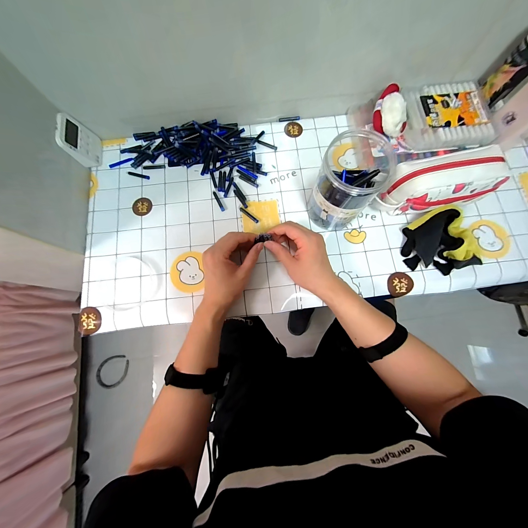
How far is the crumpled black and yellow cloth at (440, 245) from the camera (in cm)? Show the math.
Edge pixels: (402, 261), (464, 239)
Real span ≈ 12.2 cm
Span in the image = √((464 − 402)² + (261 − 239)²) = 66 px
Focal length ≈ 220 px
Depth = focal length × real span / span in the image = 220 × 12.2 / 66 = 40.7 cm
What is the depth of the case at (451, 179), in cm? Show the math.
Edge pixels: (376, 198), (509, 172)
Real span ≈ 24.9 cm
Span in the image = √((509 − 376)² + (198 − 172)²) = 136 px
Depth = focal length × real span / span in the image = 220 × 24.9 / 136 = 40.3 cm
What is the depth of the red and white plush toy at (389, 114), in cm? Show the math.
Edge pixels: (395, 83), (388, 137)
Real span ≈ 10.6 cm
Span in the image = √((395 − 388)² + (137 − 83)²) = 54 px
Depth = focal length × real span / span in the image = 220 × 10.6 / 54 = 43.2 cm
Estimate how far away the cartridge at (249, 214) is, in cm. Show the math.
Edge pixels: (239, 208), (258, 222)
Real span ≈ 4.8 cm
Span in the image = √((258 − 239)² + (222 − 208)²) = 24 px
Depth = focal length × real span / span in the image = 220 × 4.8 / 24 = 44.0 cm
